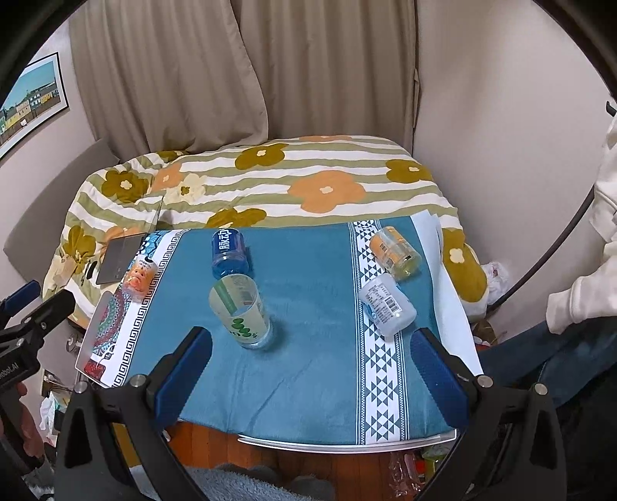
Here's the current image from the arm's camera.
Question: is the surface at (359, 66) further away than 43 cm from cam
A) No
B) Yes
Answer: B

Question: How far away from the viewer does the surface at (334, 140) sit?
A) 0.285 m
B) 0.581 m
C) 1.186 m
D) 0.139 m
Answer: C

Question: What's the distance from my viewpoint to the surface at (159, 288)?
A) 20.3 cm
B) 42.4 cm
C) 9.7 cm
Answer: B

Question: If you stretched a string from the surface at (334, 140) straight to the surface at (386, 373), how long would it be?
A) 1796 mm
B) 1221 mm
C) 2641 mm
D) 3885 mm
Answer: B

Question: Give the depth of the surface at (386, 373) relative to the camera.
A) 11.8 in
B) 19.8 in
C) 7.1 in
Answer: A

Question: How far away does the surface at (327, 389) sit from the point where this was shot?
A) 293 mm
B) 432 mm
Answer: A

